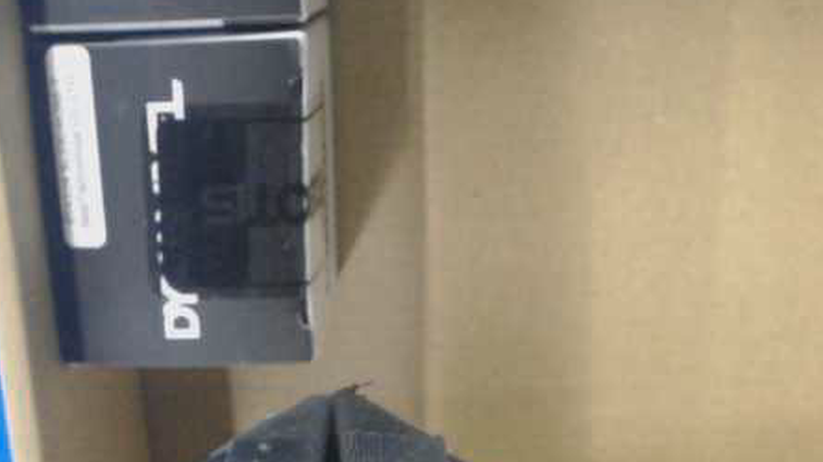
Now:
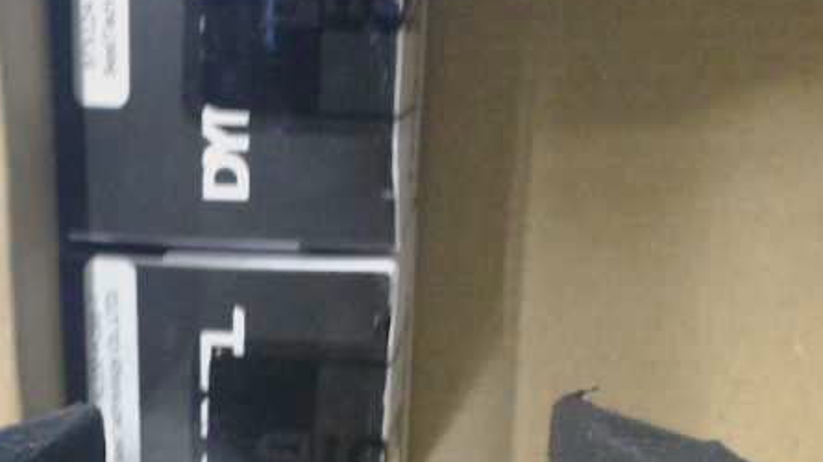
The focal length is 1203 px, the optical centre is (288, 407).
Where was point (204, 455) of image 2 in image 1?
[157, 210]
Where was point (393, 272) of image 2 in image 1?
[302, 39]
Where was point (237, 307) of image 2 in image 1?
[175, 78]
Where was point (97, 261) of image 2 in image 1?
[55, 48]
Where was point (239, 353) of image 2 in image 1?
[180, 118]
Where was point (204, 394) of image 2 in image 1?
[153, 157]
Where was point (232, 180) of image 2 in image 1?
out of view
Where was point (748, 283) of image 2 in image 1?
[613, 66]
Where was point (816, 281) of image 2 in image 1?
[670, 60]
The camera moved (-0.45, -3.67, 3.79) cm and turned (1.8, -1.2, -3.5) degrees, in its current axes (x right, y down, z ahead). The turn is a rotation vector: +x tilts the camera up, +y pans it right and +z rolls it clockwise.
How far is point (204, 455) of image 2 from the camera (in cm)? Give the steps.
Same point in image 1: (157, 210)
Lens distortion: small
Corrected for the turn = (157, 210) rotated by (-1.8, 1.2, 3.5) degrees = (194, 242)
Parallax in y = 242 - 455 = -213 px
Pixels from centre = 242 - 407 = -165 px
Depth = (focal length * move down - pixels from centre * move ahead) / parallax = (1203 * (-3.67) - (-165) * 3.79) / (-213) = (-4415.01 - (-625.35)) / (-213) = -3789.66 / (-213) = 17.8 cm
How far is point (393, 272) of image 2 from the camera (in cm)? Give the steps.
Same point in image 1: (302, 39)
Lens distortion: small
Corrected for the turn = (302, 39) rotated by (-1.8, 1.2, 3.5) degrees = (348, 82)
Parallax in y = 82 - 272 = -190 px
Pixels from centre = 82 - 407 = -325 px
Depth = (focal length * move down - pixels from centre * move ahead) / parallax = (1203 * (-3.67) - (-325) * 3.79) / (-190) = (-4415.01 - (-1231.75)) / (-190) = -3183.26 / (-190) = 16.8 cm
